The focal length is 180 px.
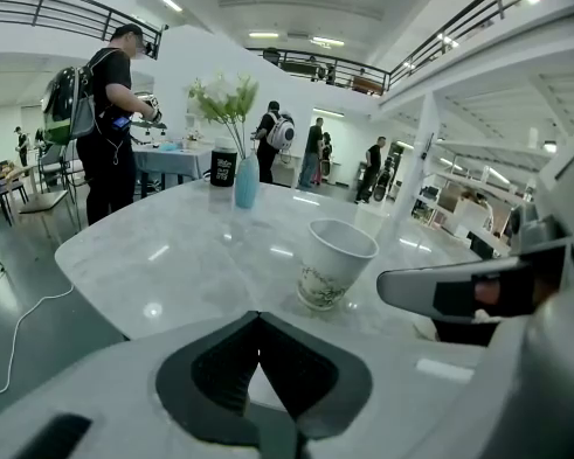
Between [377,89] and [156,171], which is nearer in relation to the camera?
[156,171]

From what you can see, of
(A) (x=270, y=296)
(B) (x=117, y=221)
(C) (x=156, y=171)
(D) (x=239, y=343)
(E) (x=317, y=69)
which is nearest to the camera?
(D) (x=239, y=343)

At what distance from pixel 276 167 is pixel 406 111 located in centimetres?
335.5

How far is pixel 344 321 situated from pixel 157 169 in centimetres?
139.1

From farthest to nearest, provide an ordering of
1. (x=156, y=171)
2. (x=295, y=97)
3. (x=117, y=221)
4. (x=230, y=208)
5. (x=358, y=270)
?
1. (x=295, y=97)
2. (x=156, y=171)
3. (x=230, y=208)
4. (x=117, y=221)
5. (x=358, y=270)

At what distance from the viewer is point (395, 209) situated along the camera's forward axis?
2.809m

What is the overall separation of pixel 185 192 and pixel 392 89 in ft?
16.333

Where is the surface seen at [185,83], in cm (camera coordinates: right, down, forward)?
(-201.9, -309.9, 265.9)

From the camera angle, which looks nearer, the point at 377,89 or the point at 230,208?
the point at 230,208

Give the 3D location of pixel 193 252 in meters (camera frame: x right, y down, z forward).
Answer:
(-0.132, 0.034, 0.227)

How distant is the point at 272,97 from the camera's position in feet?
9.779

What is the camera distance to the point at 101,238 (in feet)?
0.604

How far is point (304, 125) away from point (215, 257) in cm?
372.5

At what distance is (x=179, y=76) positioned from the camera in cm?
257.9

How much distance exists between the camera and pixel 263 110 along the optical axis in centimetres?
305.5

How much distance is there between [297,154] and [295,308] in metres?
3.613

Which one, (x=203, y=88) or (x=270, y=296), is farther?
(x=203, y=88)

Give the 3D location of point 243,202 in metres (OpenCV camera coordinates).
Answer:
(-0.103, -0.065, 0.411)

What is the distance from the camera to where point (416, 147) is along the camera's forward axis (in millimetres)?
2352

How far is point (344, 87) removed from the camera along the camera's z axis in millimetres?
4000

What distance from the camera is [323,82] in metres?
3.949

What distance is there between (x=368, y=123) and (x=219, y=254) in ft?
19.643

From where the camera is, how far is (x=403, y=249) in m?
0.413
